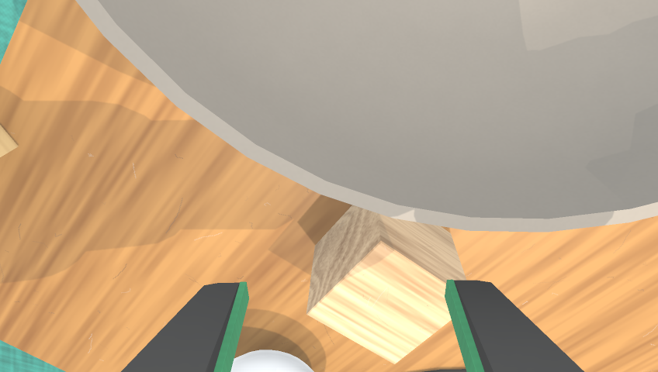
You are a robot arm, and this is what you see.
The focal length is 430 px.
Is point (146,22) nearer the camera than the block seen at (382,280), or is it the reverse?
Point (146,22).

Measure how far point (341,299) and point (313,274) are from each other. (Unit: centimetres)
2.1 centimetres.

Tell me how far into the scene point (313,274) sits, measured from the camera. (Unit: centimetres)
14.9 centimetres.

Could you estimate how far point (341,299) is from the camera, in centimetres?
13.1 centimetres.

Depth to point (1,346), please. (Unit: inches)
8.1 inches.

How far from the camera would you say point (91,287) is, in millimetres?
182 millimetres.

